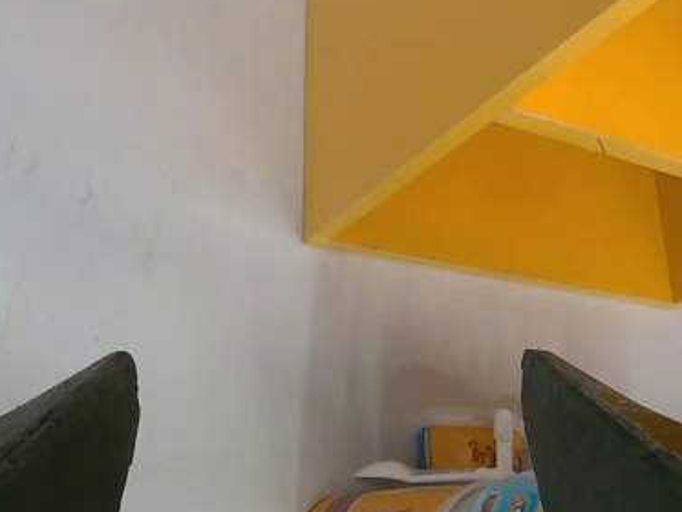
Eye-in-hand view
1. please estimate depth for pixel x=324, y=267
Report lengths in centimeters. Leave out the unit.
46.4
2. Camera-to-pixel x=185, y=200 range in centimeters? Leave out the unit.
43.4
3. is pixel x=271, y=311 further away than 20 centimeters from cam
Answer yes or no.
yes
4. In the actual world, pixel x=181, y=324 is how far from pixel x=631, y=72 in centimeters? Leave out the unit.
27.5
